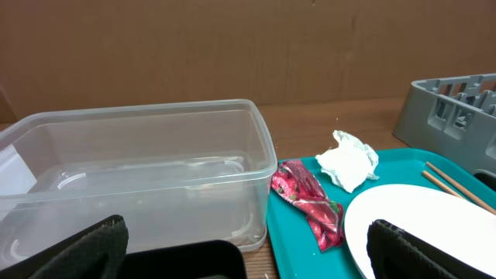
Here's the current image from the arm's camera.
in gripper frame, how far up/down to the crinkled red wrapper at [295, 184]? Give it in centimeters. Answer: 13.0 centimeters down.
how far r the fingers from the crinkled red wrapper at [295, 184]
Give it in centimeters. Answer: 25.2 centimeters.
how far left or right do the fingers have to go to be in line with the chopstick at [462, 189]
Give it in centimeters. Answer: 29.3 centimeters to the right.
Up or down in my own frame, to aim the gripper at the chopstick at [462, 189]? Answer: Down.
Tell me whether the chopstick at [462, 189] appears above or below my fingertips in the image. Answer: Above.
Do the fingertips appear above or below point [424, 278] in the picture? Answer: Above.
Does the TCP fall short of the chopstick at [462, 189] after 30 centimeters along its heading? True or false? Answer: False.
